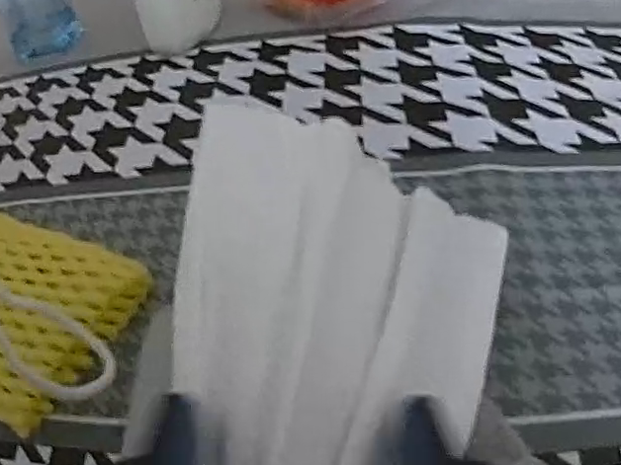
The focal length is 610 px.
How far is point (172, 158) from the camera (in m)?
0.254
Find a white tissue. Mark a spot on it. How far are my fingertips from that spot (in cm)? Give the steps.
Where the fingertips would meet: at (301, 422), depth: about 12.9 cm
White tissue: at (331, 298), depth: about 12.1 cm
Forward = object depth - fingertip depth = 12.1 - 12.9 = -0.8 cm
Right of the fingertips: about 0.6 cm
Down from the fingertips: about -2.8 cm
Straight-line distance = sqrt(forward^2 + right^2 + down^2) = sqrt((-0.8)^2 + 0.6^2 + (-2.8)^2) = 3.0 cm
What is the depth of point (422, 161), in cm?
22.8
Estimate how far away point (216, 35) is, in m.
0.336
